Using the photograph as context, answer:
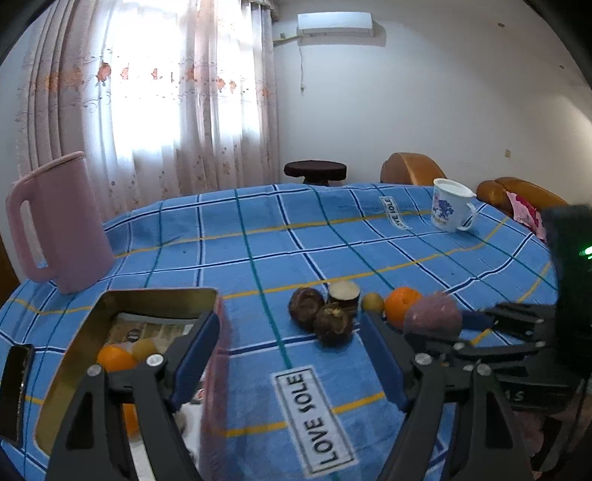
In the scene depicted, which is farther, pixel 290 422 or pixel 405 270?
pixel 405 270

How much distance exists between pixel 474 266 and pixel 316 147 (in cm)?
239.9

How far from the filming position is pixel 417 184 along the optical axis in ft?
3.99

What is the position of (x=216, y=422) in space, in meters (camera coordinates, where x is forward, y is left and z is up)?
(0.108, 0.051, -0.117)

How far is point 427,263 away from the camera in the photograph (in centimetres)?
31.2

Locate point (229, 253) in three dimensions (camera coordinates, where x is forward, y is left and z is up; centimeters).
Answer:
(34.4, 10.2, -2.0)

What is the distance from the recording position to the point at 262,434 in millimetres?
120

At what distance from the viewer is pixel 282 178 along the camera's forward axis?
2.54 metres

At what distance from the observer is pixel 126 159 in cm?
82.7

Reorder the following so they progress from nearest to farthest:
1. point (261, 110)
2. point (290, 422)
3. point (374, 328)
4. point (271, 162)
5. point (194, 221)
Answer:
point (374, 328), point (290, 422), point (194, 221), point (261, 110), point (271, 162)

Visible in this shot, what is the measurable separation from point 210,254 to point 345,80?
99.22 inches

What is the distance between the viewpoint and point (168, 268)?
0.30 meters

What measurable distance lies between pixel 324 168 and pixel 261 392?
2055mm

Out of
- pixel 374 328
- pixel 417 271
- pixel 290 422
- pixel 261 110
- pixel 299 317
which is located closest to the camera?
pixel 374 328

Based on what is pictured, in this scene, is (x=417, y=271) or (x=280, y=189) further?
(x=280, y=189)

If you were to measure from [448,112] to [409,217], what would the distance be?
240.6cm

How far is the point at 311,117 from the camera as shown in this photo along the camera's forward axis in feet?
7.57

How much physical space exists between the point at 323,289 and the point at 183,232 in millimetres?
271

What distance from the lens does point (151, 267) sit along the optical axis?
30.9cm

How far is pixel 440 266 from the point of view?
304 millimetres

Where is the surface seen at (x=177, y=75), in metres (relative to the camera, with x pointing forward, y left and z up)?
(0.981, 0.692, 1.009)

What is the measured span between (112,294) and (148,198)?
107.4cm

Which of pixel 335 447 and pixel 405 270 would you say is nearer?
pixel 335 447
